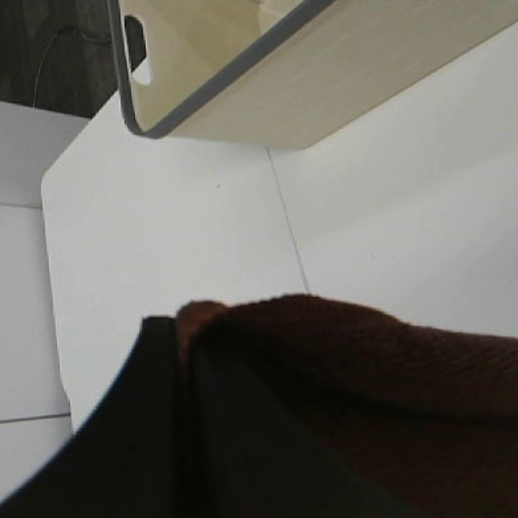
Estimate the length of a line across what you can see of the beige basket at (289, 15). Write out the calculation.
True size ≈ 37.7 cm
Edge pixels: (113, 25), (509, 25)
Size in the image = 509 - 113 = 396 px
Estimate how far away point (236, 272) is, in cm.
79.8
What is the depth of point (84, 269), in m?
1.116
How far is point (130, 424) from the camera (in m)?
0.081
